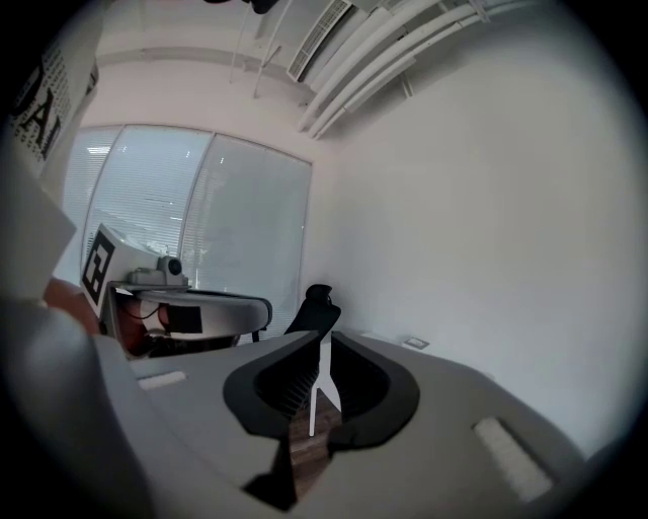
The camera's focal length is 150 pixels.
> please estimate depth for point column 312, row 247
Use meters. No need to be exact. Digits only.
1.6
> please estimate depth for point column 441, row 302
Use meters. No need to be exact. Digits only.
0.7
> please estimate depth for point column 322, row 276
Use meters. No need to be exact. Digits only.
1.7
